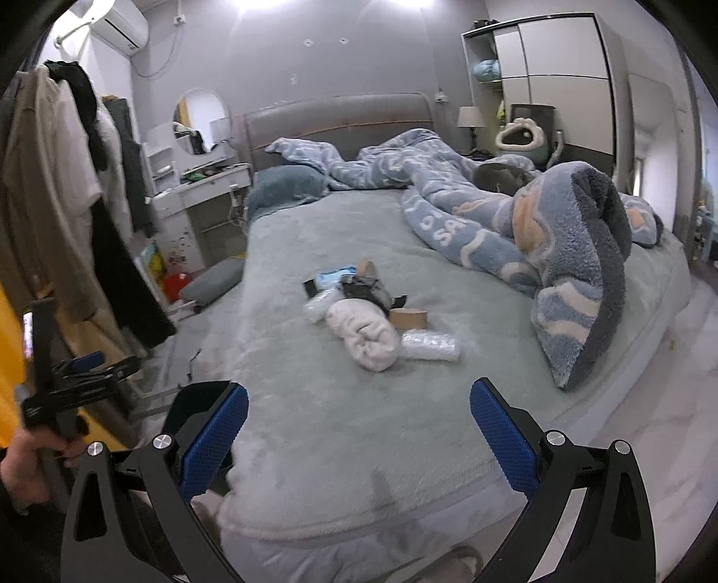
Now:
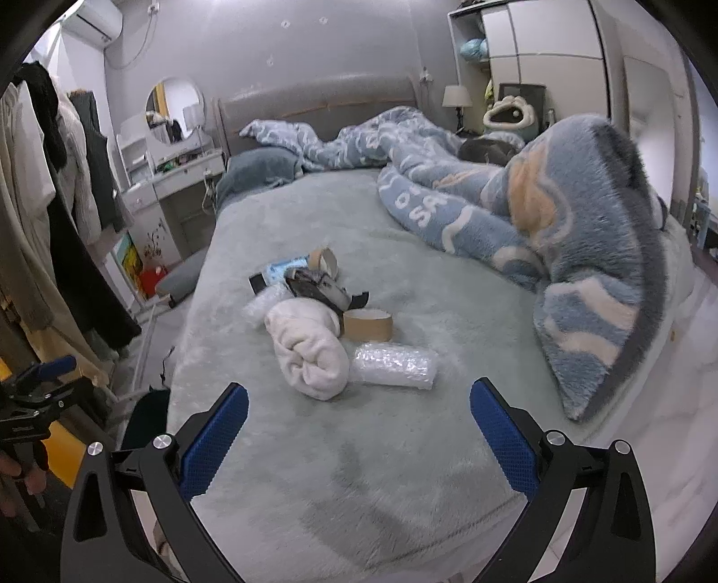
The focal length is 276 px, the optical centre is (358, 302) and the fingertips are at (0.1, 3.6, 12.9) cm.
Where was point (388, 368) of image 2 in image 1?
[427, 346]
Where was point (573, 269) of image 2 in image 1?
[557, 277]
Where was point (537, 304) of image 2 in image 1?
[534, 305]
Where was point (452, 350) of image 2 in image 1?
[470, 338]
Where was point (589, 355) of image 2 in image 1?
[568, 336]
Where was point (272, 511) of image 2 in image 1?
[345, 450]
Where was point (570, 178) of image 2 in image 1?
[553, 214]
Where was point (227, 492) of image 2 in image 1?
[304, 442]
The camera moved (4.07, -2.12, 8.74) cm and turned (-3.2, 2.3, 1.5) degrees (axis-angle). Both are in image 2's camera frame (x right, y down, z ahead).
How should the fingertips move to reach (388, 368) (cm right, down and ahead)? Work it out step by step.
In image 1: (427, 346)
Lens distortion: small
Corrected for the turn = (427, 346) rotated by (3.2, -2.3, -1.5) degrees = (416, 328)
Shift in y = 328 − 368 = -40 px
Pixels from centre = 328 − 302 = 26 px
Depth = (focal length × move down − pixels from centre × move ahead) / shift = (276 × (-2.12) − 26 × 8.74) / (-40) = (-585.12 − 227.24) / (-40) = -812.36 / (-40) = 20.3 cm
Right of the camera ≈ 2.3 cm
Down from the camera ≈ 5.0 cm
From the fingertips = (right, down, depth) − fingertips = (2.3, 5.0, 20.3) − (0.1, 3.6, 12.9) = (2.2, 1.4, 7.4) cm
Between the fingers? no
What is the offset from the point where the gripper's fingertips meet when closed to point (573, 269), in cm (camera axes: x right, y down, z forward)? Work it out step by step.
In image 1: (557, 277)
Lens distortion: too large to triangulate
Depth ≈ 16.6 cm
Right of the camera ≈ 16.8 cm
Down from the camera ≈ -2.5 cm
From the fingertips = (right, down, depth) − fingertips = (16.8, -2.5, 16.6) − (0.1, 3.6, 12.9) = (16.7, -6.1, 3.7) cm
Between the fingers? no
